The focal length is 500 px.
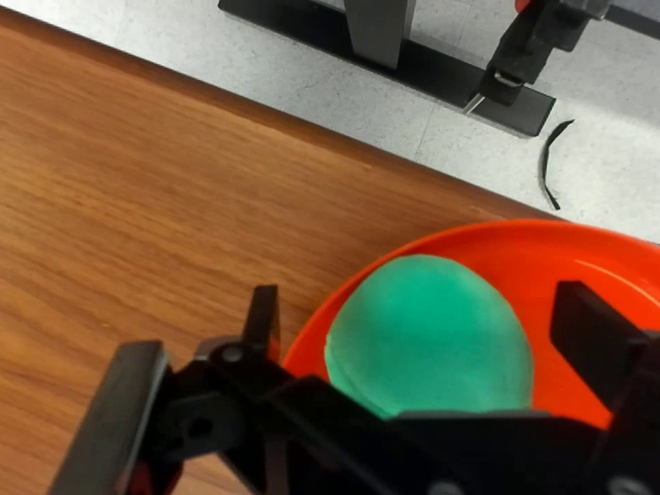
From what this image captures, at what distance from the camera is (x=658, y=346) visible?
4.64 inches

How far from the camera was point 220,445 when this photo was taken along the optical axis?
11.6cm

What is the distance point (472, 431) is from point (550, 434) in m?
0.014

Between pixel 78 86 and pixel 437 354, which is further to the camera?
pixel 78 86

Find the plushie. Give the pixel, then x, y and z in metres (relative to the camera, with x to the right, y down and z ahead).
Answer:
[430,336], at (0.030, 0.027, 0.151)

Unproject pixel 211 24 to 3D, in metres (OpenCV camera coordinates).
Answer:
(-0.218, -0.411, 0.929)

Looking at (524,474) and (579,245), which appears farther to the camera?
(579,245)

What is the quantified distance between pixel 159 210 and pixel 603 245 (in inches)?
6.84

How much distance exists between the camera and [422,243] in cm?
18.6

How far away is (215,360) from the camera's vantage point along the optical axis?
112 mm

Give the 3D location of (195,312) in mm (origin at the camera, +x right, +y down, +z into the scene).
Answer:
(-57, 28, 215)

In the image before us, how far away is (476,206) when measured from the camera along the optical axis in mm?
201

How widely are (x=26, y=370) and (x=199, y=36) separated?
84.5 cm

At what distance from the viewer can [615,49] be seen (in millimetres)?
840

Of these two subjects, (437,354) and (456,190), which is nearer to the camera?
(437,354)

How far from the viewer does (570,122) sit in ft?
2.828

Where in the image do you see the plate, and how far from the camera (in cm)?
(575,248), 18.8 cm

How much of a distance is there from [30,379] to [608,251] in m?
0.246

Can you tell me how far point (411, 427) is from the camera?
8.9 cm
